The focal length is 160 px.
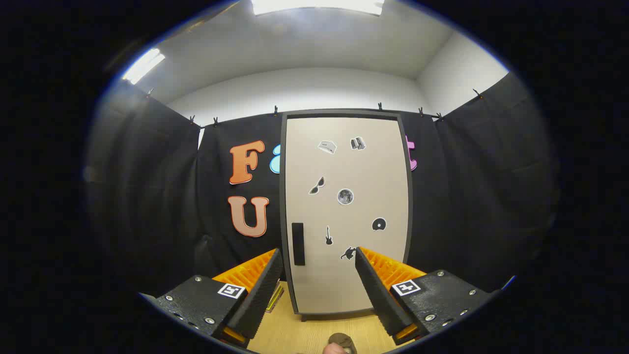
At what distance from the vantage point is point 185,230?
0.798m

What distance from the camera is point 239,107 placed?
4.603 ft

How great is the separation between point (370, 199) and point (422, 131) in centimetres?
94.5

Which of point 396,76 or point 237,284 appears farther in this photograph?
point 396,76

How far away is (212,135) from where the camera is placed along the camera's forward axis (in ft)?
3.457

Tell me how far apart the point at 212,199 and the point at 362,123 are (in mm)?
1106

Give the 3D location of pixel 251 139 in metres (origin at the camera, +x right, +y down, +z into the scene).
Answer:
(-0.476, -0.352, 1.030)

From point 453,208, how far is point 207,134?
6.485ft

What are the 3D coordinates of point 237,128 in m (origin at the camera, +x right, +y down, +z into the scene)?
(-0.628, -0.488, 1.058)

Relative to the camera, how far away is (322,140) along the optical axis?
385 millimetres

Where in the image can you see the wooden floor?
(314,332)

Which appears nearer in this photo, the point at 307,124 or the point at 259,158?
the point at 307,124

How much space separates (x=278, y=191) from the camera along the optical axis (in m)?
0.960

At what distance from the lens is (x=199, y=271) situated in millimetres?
740

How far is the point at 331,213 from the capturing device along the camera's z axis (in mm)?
370

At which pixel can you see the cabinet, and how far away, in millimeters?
[346,214], 369 millimeters

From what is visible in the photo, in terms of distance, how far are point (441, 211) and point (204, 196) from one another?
5.462 feet

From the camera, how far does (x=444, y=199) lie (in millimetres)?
850

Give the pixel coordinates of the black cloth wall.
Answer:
(162, 196)
